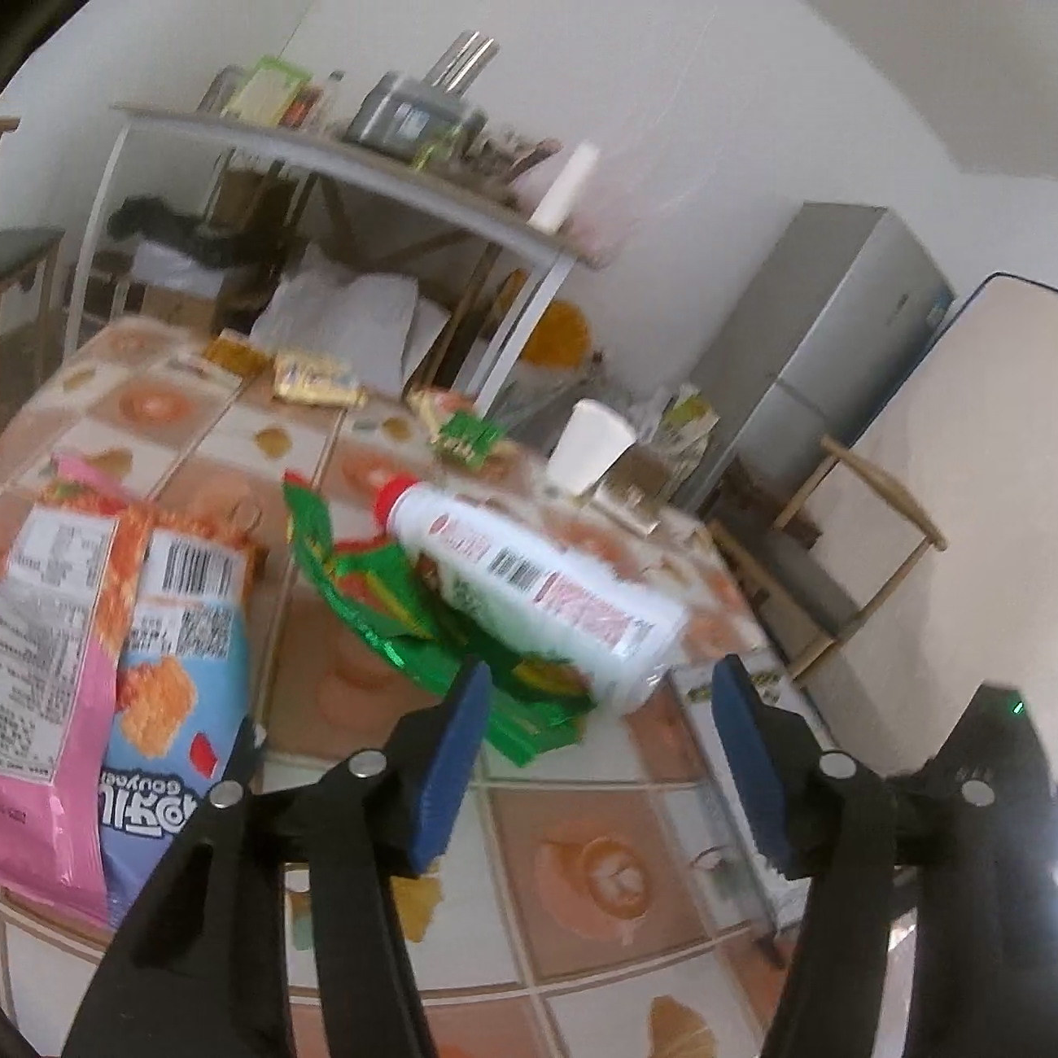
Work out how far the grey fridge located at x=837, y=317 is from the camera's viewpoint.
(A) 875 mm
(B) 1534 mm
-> (B) 1534 mm
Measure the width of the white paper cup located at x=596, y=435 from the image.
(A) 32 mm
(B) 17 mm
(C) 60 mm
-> (C) 60 mm
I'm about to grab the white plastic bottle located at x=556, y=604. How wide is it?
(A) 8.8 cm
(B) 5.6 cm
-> (B) 5.6 cm
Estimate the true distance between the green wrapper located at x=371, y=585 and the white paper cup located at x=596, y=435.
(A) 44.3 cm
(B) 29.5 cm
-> (B) 29.5 cm
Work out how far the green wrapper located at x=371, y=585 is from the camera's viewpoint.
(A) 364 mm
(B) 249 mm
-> (B) 249 mm
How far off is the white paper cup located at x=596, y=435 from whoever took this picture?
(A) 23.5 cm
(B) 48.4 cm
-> (B) 48.4 cm
